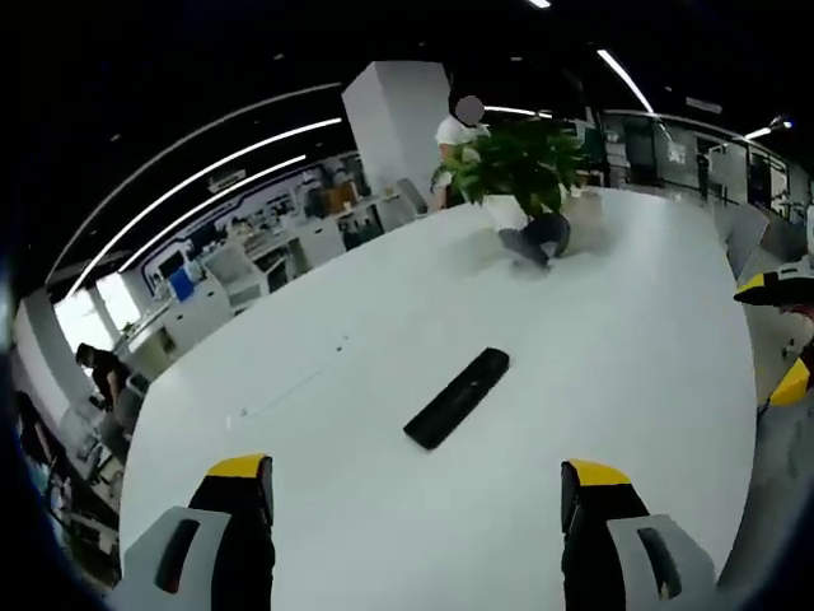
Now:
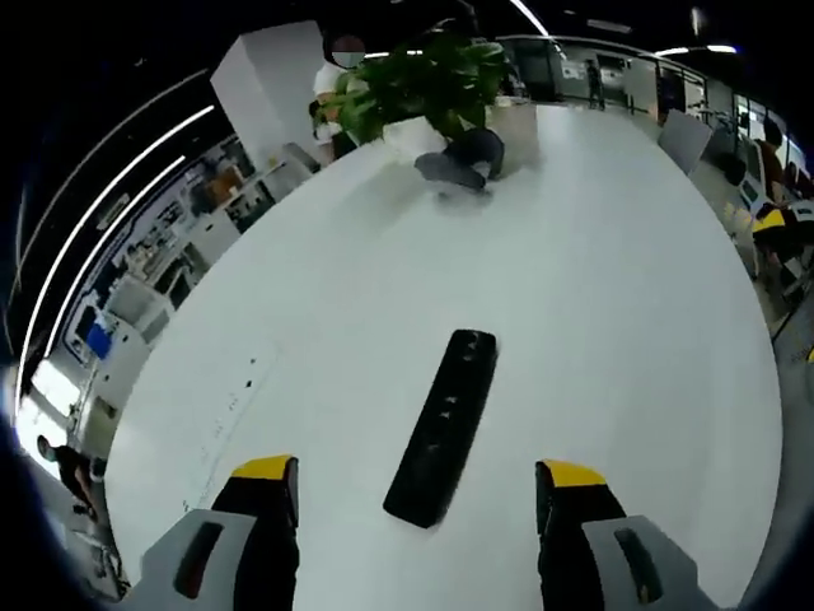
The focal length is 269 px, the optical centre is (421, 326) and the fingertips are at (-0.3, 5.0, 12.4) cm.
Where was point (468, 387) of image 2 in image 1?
[483, 379]
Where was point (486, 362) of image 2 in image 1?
[500, 369]
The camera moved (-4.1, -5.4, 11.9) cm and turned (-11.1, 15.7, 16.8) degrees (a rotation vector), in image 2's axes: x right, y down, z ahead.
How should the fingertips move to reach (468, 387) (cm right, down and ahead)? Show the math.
Match in image 1: (483, 379)
Lens distortion: small
With the camera's turn undone = (483, 379) rotated by (11.1, -15.7, -16.8) degrees = (413, 317)
Disparity in y = 317 - 387 = -70 px
Pixels from centre = 317 - 326 = -9 px
Depth = (focal length * move down - pixels from centre * move ahead) / disparity = (269 * (-5.4) - (-9) * 11.9) / (-70) = (-1452.6 - (-107.1)) / (-70) = -1345.5 / (-70) = 19.2 cm
Right of the camera: about 3.5 cm
Down from the camera: about 4.5 cm
From the fingertips = (right, down, depth) - fingertips = (3.5, 4.5, 19.2) - (-0.3, 5.0, 12.4) = (3.8, -0.5, 6.8) cm
Between the fingers? no
